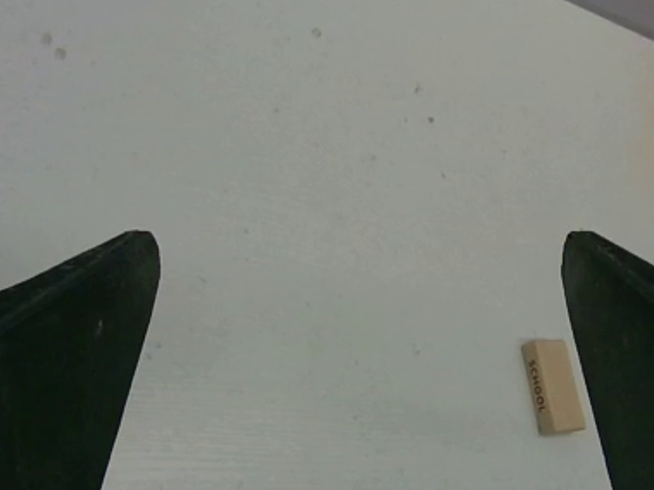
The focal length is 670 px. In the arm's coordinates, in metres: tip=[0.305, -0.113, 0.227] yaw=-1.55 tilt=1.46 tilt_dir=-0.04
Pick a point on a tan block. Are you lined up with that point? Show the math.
Tan block: pixel (558, 408)
Spot straight below the gripper: (131, 464)
Error right in the image ≈ 0.256 m
Error up in the image ≈ 0.056 m
Image right, in the arm's axes = (cos(yaw), sin(yaw)) = (cos(-1.55), sin(-1.55)) = (0.021, -1.000)
Image up, in the arm's axes = (-sin(yaw), cos(yaw)) = (1.000, 0.021)
Move = error right * image right + error up * image up = 0.256 * (0.021, -1.000) + 0.056 * (1.000, 0.021) = (0.061, -0.255) m
Target = tip + move = (0.305, -0.113) + (0.061, -0.255) = (0.366, -0.368) m
Length of the move = sqrt(0.061^2 + (-0.255)^2) = 0.262 m
Lined up (within 0.02 m)? 0.262 >= 0.02, so no
